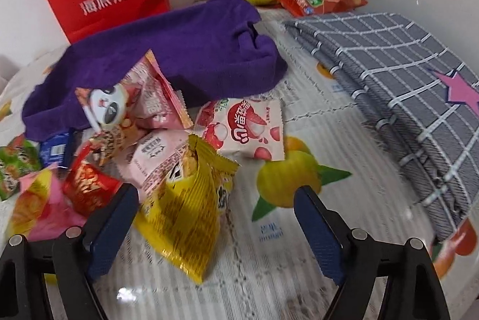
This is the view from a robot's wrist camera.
Imagine walking toward the camera from a point far beyond both objects along its line of sight. Which would you reach first, the yellow packet @ (189, 206) or the lychee packet @ (248, 130)?
=> the lychee packet
A tight bounding box around the yellow packet @ (189, 206) must grow to also include the red packet @ (90, 184). Which side edge has to be pushed outward, the right or left one?
=> left
If this photo were printed on thin paper and viewed from the back against a light, which side would the red packet @ (90, 184) be on, left or right?
=> right
Using column numbers that increase to the right, is the column of the panda packet @ (112, 108) the bigger number compared with the yellow packet @ (189, 206)?
=> no
If the robot must leave behind whichever item appears nearer the top of the photo, which of the yellow packet @ (189, 206) or the panda packet @ (112, 108) does it take?
=> the yellow packet
If the robot finishes with the lychee packet @ (248, 130) and moves on to the panda packet @ (112, 108), is its sideways motion in the image to the right or left?
=> left
